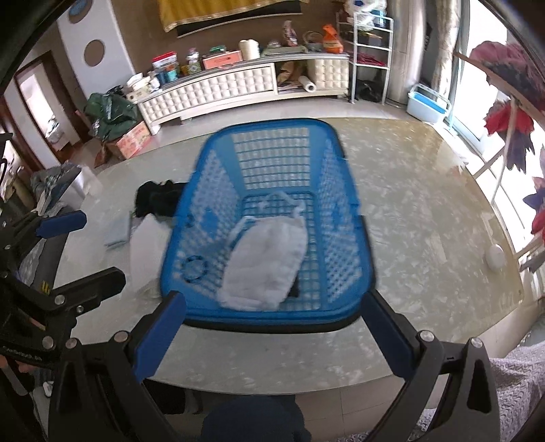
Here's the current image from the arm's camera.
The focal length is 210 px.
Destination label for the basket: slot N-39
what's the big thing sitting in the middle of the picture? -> It's a blue plastic basket with perforated sides.
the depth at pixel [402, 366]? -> Approx. 5.8 cm.
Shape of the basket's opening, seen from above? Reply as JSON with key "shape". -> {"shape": "rounded rectangle"}
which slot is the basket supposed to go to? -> Slot N-39
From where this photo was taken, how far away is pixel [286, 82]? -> Approx. 144.0 cm.
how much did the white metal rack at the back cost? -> Can't tell from the photo.
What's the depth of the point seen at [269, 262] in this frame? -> Approx. 29.1 cm.
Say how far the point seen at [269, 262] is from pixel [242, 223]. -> Approx. 9.2 cm.
